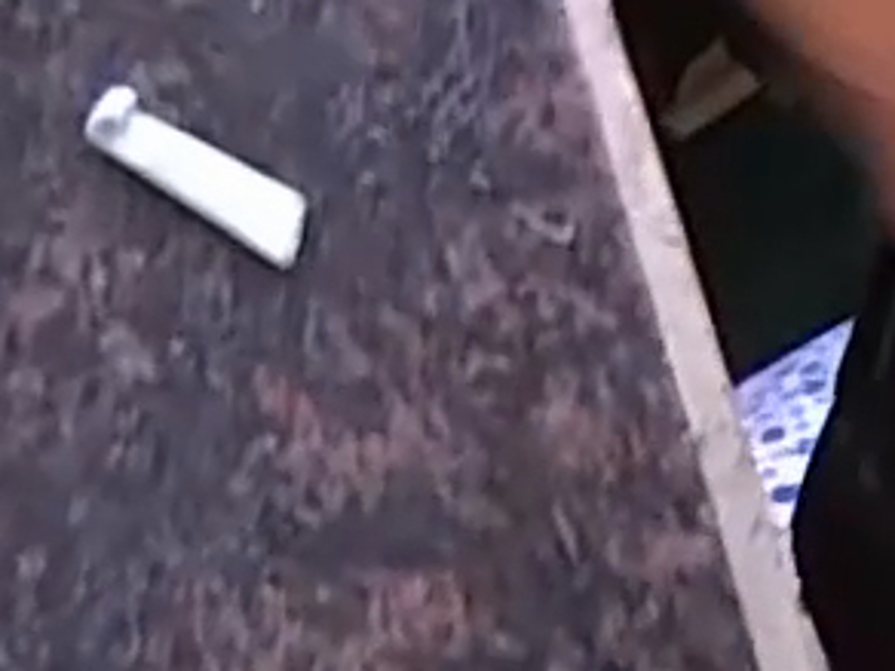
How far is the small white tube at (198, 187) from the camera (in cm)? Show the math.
Endpoints: (91, 107), (303, 239)
True size ≈ 3.8 cm
Apparent size = √((303 - 91)² + (239 - 107)²) = 250 px
Focal length ≈ 1810 px
Distance from the camera = focal length · true size / apparent size = 1810 · 3.8 / 250 = 27.5 cm
